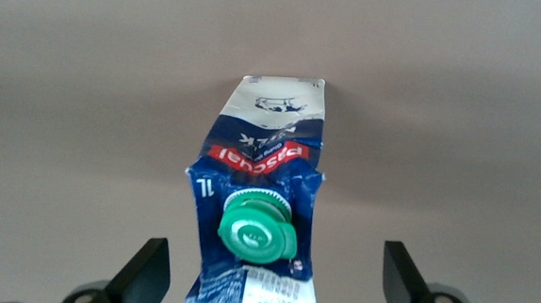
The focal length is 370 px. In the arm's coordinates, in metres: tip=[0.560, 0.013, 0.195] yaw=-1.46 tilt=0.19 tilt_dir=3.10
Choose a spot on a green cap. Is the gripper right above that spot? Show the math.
Green cap: pixel (255, 233)
Going straight down, the gripper lands at: (280, 249)
Error right in the picture ≈ -0.010 m
Error up in the picture ≈ 0.011 m
Picture right, in the arm's axes = (cos(yaw), sin(yaw)) = (cos(-1.46), sin(-1.46)) = (0.111, -0.994)
Picture up, in the arm's axes = (-sin(yaw), cos(yaw)) = (0.994, 0.111)
Move = error right × picture right + error up × picture up = -0.010 × (0.111, -0.994) + 0.011 × (0.994, 0.111) = (0.010, 0.011) m
New position = tip + move = (0.560, 0.013) + (0.010, 0.011) = (0.570, 0.024) m
Length of the move = √(0.010² + 0.011²) = 0.015 m
Lined up (within 0.02 m)? 0.015 < 0.02, so yes
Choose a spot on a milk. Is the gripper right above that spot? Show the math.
Milk: pixel (262, 173)
Going straight down, the gripper lands at: (280, 249)
Error right in the picture ≈ -0.009 m
Error up in the picture ≈ 0.028 m
Picture right, in the arm's axes = (cos(yaw), sin(yaw)) = (cos(-1.46), sin(-1.46)) = (0.111, -0.994)
Picture up, in the arm's axes = (-sin(yaw), cos(yaw)) = (0.994, 0.111)
Move = error right × picture right + error up × picture up = -0.009 × (0.111, -0.994) + 0.028 × (0.994, 0.111) = (0.027, 0.012) m
New position = tip + move = (0.560, 0.013) + (0.027, 0.012) = (0.587, 0.025) m
Length of the move = √(0.027² + 0.012²) = 0.030 m
Lined up (within 0.02 m)? 0.030 ≥ 0.02, so no
